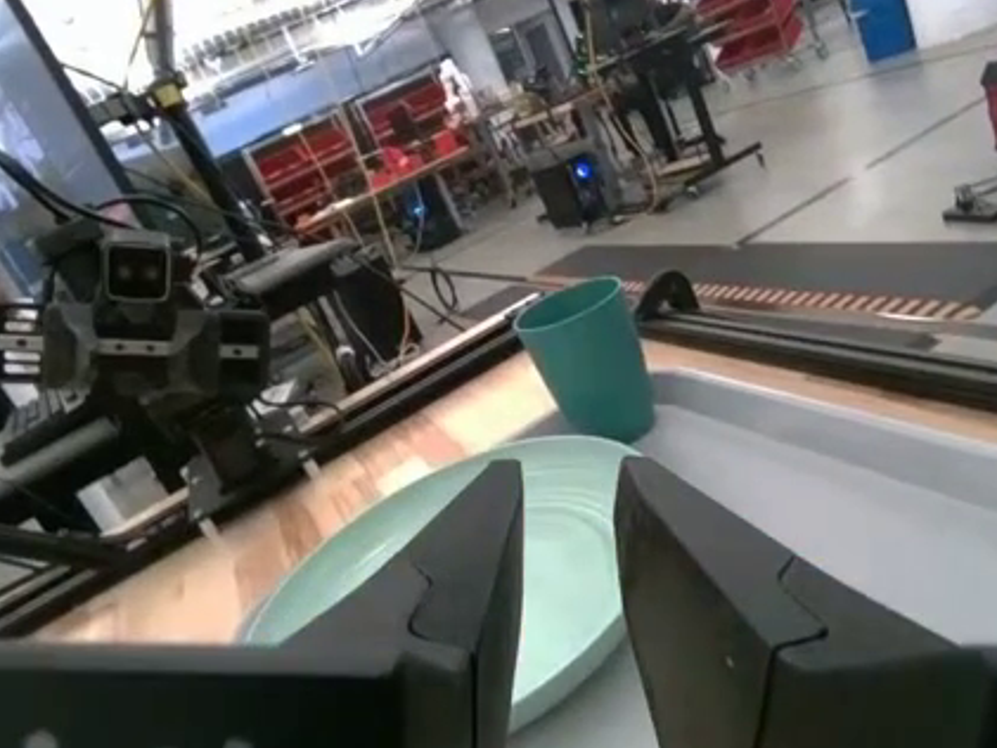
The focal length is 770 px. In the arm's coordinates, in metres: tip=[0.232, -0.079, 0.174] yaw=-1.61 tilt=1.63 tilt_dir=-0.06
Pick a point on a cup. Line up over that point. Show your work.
Cup: at (574, 330)
Going straight down, the gripper lands: below the picture
Offset right in the picture ≈ 0.004 m
Offset up in the picture ≈ 0.410 m
Picture right, in the arm's axes = (cos(yaw), sin(yaw)) = (cos(-1.61), sin(-1.61)) = (-0.039, -0.999)
Picture up, in the arm's axes = (-sin(yaw), cos(yaw)) = (0.999, -0.039)
Move = offset right · picture right + offset up · picture up = 0.004 · (-0.039, -0.999) + 0.410 · (0.999, -0.039) = (0.409, -0.020) m
New position = tip + move = (0.232, -0.079) + (0.409, -0.020) = (0.641, -0.099) m
Length of the move = √(0.409² + (-0.020)²) = 0.409 m
Lined up to begin with (within 0.02 m)? 0.409 ≥ 0.02, so no
